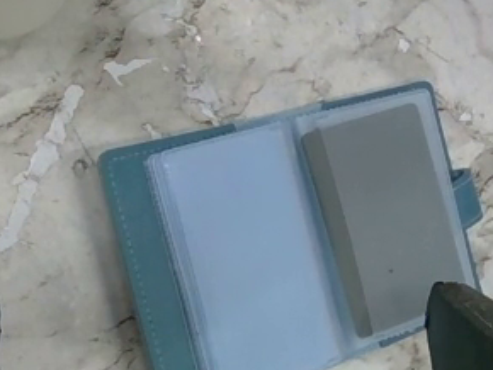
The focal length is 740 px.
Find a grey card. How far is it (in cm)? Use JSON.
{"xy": [388, 207], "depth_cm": 29.9}
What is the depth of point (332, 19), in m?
0.311
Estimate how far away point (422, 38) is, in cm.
33.3
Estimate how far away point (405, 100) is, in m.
0.306
